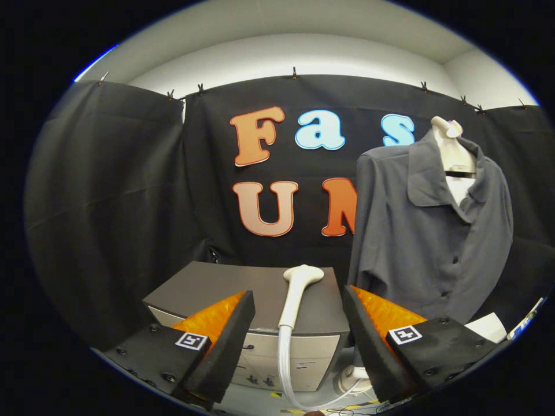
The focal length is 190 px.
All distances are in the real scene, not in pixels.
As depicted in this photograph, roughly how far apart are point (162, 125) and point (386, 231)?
45.29 inches

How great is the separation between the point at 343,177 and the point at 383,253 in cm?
69.3

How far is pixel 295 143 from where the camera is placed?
910 millimetres

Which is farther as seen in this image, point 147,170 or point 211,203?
point 211,203

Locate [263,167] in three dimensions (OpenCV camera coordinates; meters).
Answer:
(-0.078, -0.245, 0.973)

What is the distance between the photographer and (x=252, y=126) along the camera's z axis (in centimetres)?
92.1

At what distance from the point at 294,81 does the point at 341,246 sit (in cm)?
111.9

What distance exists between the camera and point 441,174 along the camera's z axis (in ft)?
0.789

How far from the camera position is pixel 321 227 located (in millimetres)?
960

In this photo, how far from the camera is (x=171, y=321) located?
1.099 feet

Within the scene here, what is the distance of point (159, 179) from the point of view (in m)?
0.823

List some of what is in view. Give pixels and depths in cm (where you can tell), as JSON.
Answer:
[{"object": "white sheet", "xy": [487, 326]}, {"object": "grey collared shirt", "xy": [434, 231], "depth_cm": 25.6}, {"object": "grey cabinet", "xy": [211, 289], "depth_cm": 48.3}, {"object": "white mannequin form", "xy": [451, 149]}]

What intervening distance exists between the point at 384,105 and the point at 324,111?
1.194 feet

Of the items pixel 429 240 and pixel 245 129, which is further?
pixel 245 129

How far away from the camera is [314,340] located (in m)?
0.291

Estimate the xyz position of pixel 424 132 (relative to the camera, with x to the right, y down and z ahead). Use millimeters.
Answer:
(840, -525, 735)

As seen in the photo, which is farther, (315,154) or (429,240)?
(315,154)

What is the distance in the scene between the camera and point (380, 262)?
10.59 inches
